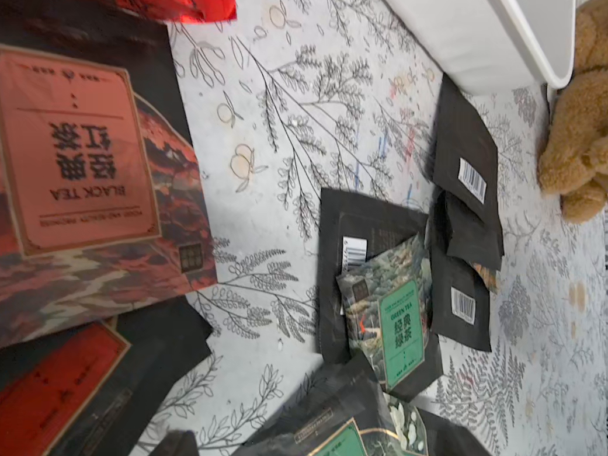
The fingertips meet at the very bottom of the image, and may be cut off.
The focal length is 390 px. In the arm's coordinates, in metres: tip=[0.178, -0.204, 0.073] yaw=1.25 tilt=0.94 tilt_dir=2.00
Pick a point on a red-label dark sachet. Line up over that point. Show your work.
Red-label dark sachet: pixel (35, 414)
Going straight down, the gripper lands at: (182, 389)
Offset right in the image ≈ -0.047 m
Offset up in the image ≈ 0.006 m, after correcting for the viewing angle (in raw pixels, the point is below the landing spot)
Image right, in the arm's axes = (cos(yaw), sin(yaw)) = (cos(1.25), sin(1.25)) = (0.315, 0.949)
Image up, in the arm's axes = (-sin(yaw), cos(yaw)) = (-0.949, 0.315)
Move = offset right × image right + offset up × image up = -0.047 × (0.315, 0.949) + 0.006 × (-0.949, 0.315) = (-0.020, -0.043) m
New position = tip + move = (0.178, -0.204) + (-0.020, -0.043) = (0.158, -0.247) m
Distance to move = √((-0.020)² + (-0.043)²) = 0.047 m
Lined up to begin with (within 0.02 m)? 0.047 ≥ 0.02, so no
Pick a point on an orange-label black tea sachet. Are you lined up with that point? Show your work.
Orange-label black tea sachet: pixel (70, 160)
Going straight down, the gripper lands at: (182, 389)
Offset right in the image ≈ -0.043 m
Offset up in the image ≈ 0.068 m
Image right, in the arm's axes = (cos(yaw), sin(yaw)) = (cos(1.25), sin(1.25)) = (0.315, 0.949)
Image up, in the arm's axes = (-sin(yaw), cos(yaw)) = (-0.949, 0.315)
Move = offset right × image right + offset up × image up = -0.043 × (0.315, 0.949) + 0.068 × (-0.949, 0.315) = (-0.078, -0.019) m
New position = tip + move = (0.178, -0.204) + (-0.078, -0.019) = (0.100, -0.223) m
Distance to move = √((-0.078)² + (-0.019)²) = 0.080 m
Lined up (within 0.02 m)? 0.080 ≥ 0.02, so no
